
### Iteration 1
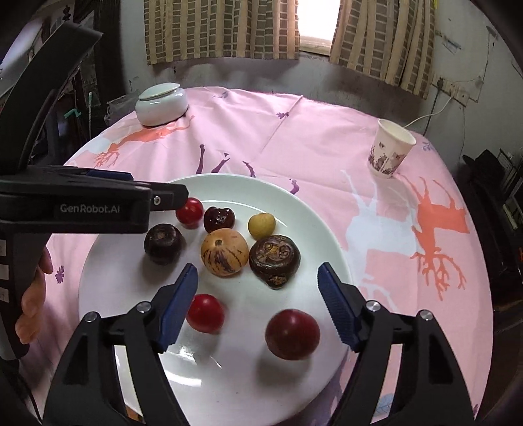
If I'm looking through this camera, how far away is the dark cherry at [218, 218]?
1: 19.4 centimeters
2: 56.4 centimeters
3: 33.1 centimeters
1
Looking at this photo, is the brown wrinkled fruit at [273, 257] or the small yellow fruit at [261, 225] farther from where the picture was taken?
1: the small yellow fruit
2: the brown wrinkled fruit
1
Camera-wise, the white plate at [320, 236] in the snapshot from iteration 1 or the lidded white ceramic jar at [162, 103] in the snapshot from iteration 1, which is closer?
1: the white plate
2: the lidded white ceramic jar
1

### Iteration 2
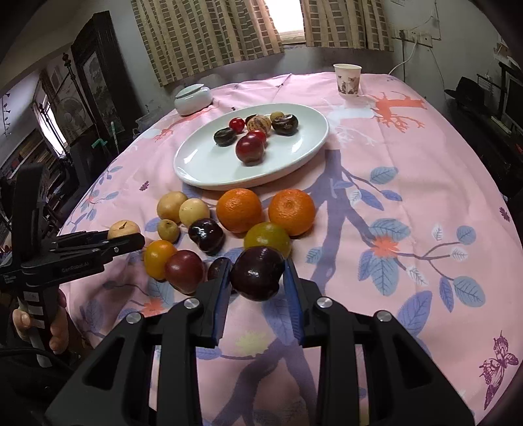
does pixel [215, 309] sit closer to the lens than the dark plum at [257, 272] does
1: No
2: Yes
2
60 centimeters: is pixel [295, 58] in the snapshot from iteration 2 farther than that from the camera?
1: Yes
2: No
1
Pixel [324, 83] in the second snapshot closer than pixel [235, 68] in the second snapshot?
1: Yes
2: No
1
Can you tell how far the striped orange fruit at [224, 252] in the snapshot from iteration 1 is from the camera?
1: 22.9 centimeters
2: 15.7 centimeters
2
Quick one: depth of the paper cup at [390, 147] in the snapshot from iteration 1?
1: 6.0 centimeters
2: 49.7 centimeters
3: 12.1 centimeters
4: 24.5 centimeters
4
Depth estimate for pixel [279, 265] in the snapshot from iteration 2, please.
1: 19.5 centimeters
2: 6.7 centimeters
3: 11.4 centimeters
3
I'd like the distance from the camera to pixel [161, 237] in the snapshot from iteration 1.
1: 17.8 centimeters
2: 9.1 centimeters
1
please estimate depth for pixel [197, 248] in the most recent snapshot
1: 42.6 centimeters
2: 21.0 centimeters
2
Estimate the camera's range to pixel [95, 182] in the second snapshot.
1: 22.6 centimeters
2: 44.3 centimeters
2
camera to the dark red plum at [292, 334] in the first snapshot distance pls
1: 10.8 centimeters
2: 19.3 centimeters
1
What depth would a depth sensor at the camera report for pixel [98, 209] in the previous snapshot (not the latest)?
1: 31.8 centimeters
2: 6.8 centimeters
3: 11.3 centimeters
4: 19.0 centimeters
2
